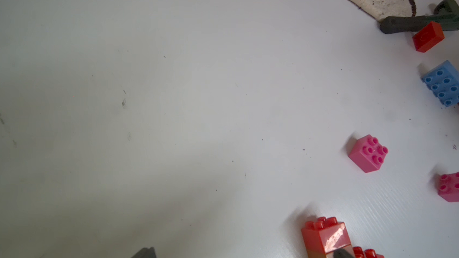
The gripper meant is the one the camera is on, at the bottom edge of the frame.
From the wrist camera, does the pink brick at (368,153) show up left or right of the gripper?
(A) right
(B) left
A
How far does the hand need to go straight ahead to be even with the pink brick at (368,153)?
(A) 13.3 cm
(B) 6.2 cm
A
